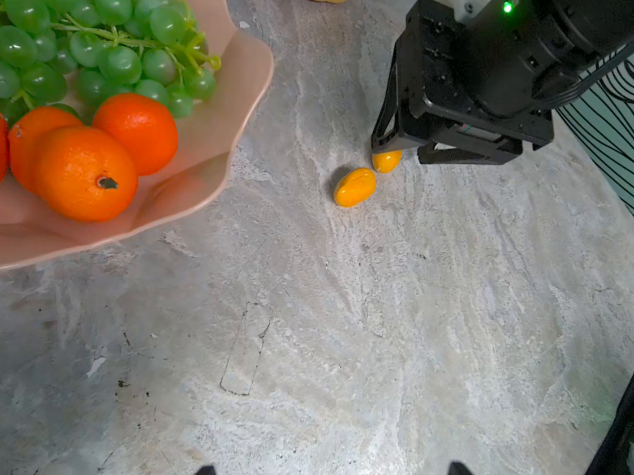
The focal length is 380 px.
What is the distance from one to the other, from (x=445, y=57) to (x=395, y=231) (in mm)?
133

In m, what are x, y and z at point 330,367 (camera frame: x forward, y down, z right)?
(0.254, 0.084, 0.009)

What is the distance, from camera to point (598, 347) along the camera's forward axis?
34.9 centimetres

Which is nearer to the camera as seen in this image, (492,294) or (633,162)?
(492,294)

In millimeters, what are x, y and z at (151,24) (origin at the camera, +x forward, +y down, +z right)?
(220, -108, -90)

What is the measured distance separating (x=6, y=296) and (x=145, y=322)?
6.9cm

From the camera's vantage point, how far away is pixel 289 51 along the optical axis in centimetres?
34.4

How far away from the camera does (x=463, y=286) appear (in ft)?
1.044

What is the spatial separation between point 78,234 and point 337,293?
161 millimetres

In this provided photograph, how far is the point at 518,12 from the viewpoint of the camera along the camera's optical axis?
182 mm

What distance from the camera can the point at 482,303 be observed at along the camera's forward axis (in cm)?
31.9

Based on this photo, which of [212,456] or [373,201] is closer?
[212,456]

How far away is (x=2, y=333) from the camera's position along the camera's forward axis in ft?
0.667

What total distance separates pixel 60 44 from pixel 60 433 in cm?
20.6

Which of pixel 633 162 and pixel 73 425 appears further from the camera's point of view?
pixel 633 162

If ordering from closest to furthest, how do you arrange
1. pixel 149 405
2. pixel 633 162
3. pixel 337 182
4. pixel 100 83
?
1. pixel 149 405
2. pixel 100 83
3. pixel 337 182
4. pixel 633 162

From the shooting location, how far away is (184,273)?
245 mm

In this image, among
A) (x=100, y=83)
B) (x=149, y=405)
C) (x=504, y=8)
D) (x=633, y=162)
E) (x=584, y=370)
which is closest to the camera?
(x=504, y=8)

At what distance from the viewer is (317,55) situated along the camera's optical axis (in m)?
0.354

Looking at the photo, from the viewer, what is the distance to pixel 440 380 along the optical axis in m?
0.279

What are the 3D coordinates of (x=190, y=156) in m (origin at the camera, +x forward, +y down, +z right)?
(0.234, -0.044, -0.074)

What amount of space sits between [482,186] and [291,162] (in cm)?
19.4

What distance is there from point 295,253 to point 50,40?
18.1 cm
